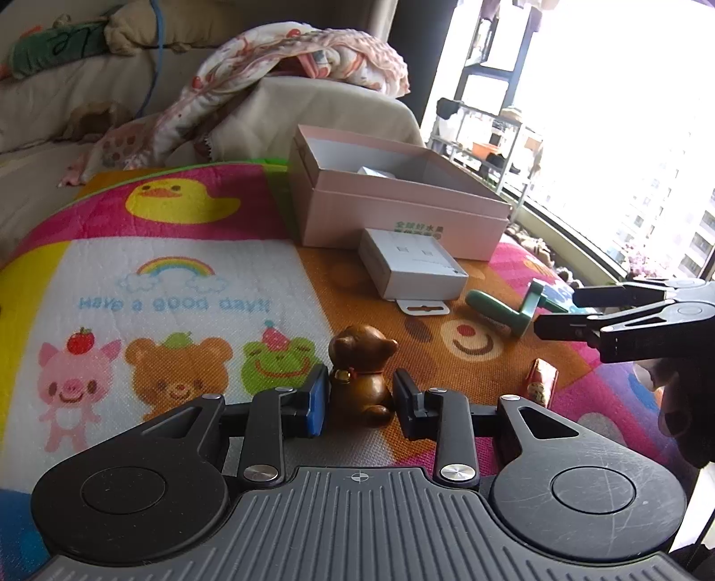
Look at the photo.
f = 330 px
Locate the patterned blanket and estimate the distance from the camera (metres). [304, 58], 0.407 m
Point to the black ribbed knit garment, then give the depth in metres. Not in this picture.
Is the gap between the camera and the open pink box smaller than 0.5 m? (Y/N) Y.
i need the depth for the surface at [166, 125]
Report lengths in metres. Approximately 0.388 m.
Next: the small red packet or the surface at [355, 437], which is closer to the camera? The surface at [355, 437].
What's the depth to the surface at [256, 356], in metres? Approximately 0.168 m.
